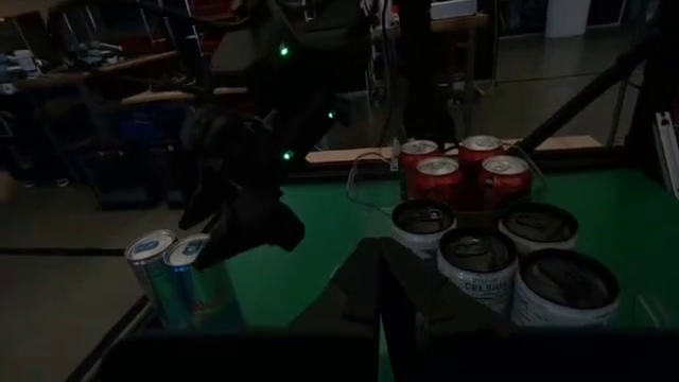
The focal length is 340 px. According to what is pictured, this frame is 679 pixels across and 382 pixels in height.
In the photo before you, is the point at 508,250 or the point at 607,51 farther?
the point at 607,51

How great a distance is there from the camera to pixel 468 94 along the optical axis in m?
2.75

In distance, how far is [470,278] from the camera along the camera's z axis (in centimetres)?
23.6

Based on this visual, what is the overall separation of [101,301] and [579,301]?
218.8 cm

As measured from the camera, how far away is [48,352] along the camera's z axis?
60.65 inches

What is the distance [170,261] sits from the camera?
0.34 m

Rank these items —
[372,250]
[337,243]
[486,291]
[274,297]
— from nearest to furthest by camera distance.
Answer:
1. [372,250]
2. [486,291]
3. [274,297]
4. [337,243]

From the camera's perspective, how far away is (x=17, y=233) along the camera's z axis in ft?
8.45

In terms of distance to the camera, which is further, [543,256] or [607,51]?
[607,51]

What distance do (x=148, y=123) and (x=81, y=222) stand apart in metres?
0.94

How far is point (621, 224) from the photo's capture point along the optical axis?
19.42 inches

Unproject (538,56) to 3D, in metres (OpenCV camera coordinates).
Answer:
(2.462, -1.721, 4.264)

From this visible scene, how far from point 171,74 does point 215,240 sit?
3283 millimetres

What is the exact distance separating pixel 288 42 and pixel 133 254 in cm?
26.8

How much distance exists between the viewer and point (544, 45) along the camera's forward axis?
4.60m

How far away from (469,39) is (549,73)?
78.24 inches

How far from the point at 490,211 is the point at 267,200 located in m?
0.29

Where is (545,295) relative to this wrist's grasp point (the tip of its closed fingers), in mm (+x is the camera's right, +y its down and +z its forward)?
(115, 43, 100)

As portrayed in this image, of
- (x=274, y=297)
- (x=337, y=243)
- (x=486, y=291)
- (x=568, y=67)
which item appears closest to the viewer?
(x=486, y=291)

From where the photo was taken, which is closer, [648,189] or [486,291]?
[486,291]

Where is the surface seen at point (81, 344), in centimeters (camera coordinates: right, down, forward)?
(-119.8, 69.0, 156.0)

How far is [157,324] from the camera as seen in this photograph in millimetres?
437

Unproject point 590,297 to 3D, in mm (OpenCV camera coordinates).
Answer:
(149, 62, 203)

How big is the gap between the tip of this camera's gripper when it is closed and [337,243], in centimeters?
44.4

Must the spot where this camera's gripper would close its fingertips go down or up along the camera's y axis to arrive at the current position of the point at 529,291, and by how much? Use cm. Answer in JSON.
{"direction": "down", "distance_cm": 4.2}

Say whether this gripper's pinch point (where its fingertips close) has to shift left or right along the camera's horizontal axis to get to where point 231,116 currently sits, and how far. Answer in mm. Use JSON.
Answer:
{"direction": "left", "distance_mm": 109}

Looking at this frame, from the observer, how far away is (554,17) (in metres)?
4.44
